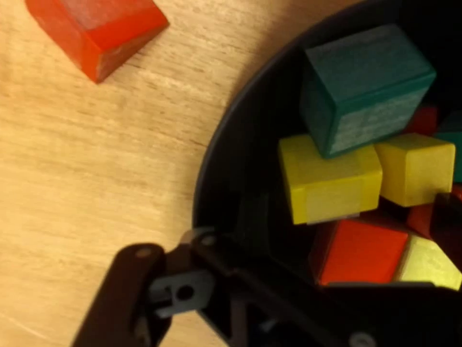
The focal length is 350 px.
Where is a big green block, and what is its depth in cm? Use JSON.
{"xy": [367, 92], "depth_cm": 12.3}
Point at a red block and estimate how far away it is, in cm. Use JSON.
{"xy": [367, 253], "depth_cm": 17.4}
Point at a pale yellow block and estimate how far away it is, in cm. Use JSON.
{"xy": [430, 264], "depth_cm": 17.5}
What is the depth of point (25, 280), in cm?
19.5
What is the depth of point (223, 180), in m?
0.151
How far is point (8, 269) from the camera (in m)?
0.192
